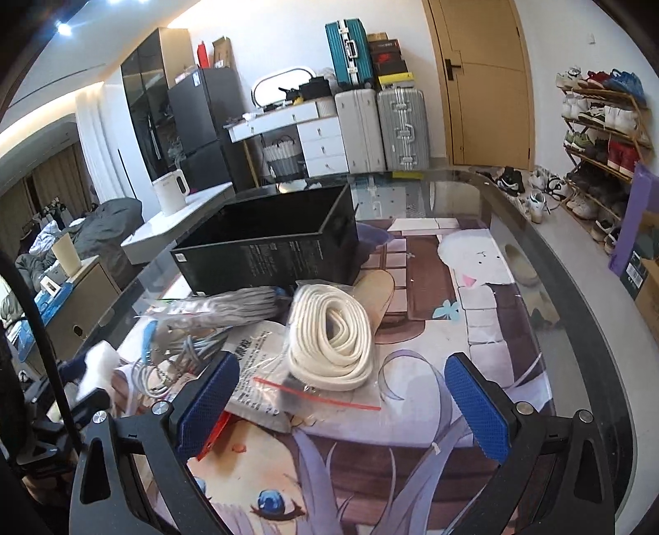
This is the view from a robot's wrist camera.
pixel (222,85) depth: 1.64 m
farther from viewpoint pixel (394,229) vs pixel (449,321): pixel (394,229)
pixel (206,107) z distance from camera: 1.61 m
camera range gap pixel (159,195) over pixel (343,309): 0.88 m
